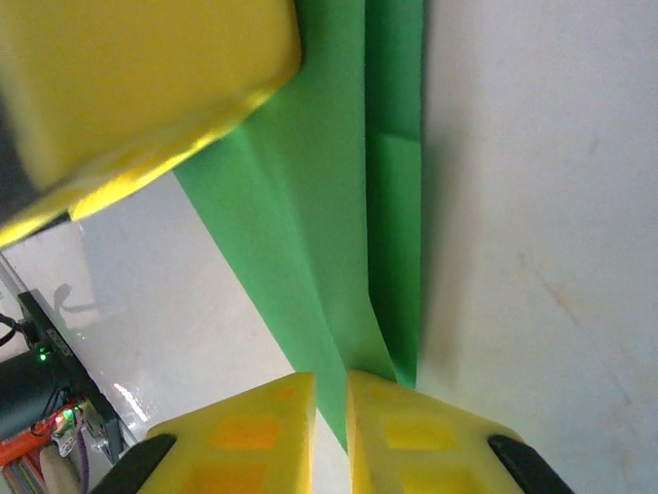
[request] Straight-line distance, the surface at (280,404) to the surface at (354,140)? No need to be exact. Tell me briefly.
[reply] Roughly 5 centimetres.
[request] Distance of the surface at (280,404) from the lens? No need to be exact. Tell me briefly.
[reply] Depth: 7 centimetres.
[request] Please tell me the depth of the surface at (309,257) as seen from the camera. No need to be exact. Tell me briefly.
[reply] Approximately 9 centimetres.
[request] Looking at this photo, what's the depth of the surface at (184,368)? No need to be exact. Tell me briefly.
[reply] About 18 centimetres.
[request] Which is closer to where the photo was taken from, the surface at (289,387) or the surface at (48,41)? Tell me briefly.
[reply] It's the surface at (48,41).
